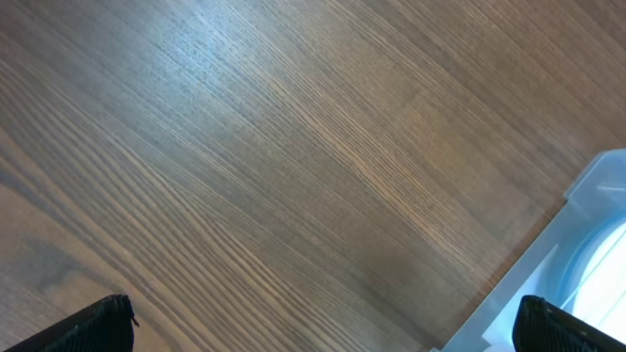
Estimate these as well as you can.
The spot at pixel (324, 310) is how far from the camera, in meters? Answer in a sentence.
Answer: That's 0.38 m.
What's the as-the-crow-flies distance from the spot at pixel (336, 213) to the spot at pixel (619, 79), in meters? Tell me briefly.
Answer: About 0.32 m, straight-line.
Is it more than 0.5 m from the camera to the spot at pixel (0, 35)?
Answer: No
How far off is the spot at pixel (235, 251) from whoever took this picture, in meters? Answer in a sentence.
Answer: It's 0.38 m away.
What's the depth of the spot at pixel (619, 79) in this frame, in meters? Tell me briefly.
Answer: Estimated at 0.39 m.
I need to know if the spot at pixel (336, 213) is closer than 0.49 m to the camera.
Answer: Yes
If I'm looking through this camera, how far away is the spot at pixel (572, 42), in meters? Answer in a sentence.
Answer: It's 0.39 m away.
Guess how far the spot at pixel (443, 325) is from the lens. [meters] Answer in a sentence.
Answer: The depth is 0.39 m.
